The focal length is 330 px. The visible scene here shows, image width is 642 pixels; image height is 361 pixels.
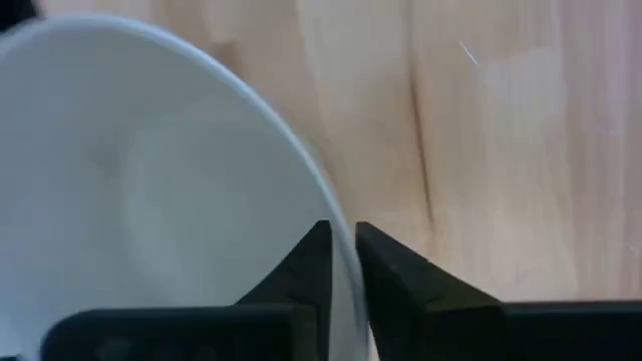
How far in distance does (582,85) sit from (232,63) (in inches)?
5.55

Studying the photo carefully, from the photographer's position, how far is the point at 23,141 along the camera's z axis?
12.6cm

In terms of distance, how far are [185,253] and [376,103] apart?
0.366 ft

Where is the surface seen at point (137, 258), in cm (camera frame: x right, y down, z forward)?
(-8.8, 3.8, 15.7)

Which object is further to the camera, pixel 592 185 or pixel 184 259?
pixel 184 259

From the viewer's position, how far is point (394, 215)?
0.491 feet

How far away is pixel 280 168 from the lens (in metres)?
0.125

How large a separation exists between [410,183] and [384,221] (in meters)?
0.022

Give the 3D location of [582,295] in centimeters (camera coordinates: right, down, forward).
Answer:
(10.8, 4.8, 13.3)

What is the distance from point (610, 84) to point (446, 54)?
5.5 centimetres

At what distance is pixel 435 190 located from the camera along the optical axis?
5.52 inches

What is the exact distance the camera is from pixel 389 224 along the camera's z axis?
0.497 ft

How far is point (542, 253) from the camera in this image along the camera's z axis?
5.24 inches

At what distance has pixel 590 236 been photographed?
0.413 ft

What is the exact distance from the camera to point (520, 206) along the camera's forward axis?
13.1cm

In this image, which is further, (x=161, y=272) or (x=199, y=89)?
(x=161, y=272)

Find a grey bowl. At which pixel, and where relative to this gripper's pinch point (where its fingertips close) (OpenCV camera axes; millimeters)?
[131,191], offset (-99, -13, 43)
